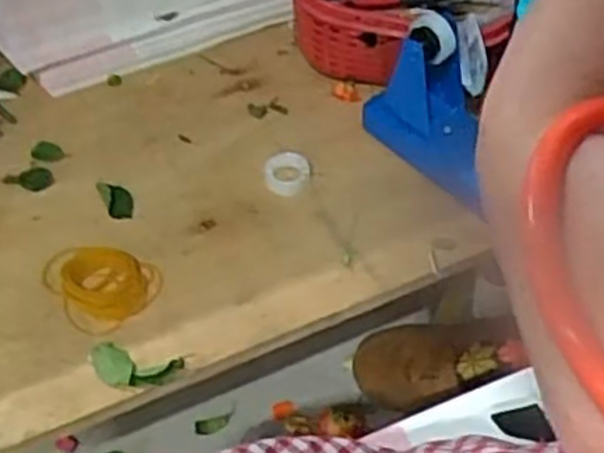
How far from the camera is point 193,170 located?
2.545 ft

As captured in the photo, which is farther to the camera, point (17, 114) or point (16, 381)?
point (17, 114)

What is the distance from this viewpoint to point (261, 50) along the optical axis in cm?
86.2

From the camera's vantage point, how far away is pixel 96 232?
0.726 metres

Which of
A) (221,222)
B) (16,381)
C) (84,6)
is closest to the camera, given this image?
(16,381)

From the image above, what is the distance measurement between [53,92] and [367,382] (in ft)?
1.372

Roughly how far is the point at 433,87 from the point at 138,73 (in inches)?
11.17

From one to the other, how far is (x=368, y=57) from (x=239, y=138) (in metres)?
0.134

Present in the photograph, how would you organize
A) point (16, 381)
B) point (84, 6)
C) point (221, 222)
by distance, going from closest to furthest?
point (16, 381), point (221, 222), point (84, 6)

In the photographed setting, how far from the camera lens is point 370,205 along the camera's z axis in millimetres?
742

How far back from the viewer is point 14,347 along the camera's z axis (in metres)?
0.662

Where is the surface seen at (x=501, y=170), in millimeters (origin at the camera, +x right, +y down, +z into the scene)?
(54, -15, 240)

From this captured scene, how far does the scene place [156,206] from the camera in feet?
2.462

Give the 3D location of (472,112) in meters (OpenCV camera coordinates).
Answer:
(0.144, -0.097, 0.759)

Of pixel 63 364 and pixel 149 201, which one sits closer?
pixel 63 364

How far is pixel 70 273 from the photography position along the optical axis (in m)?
0.697

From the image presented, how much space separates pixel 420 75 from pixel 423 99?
0.093 ft

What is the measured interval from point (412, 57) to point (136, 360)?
311 millimetres

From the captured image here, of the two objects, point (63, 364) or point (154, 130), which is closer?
point (63, 364)

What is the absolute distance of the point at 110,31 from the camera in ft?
2.748

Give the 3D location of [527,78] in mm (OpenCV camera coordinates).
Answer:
(63, -41, 248)

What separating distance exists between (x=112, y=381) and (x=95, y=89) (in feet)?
1.040

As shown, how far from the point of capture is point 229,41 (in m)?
0.877
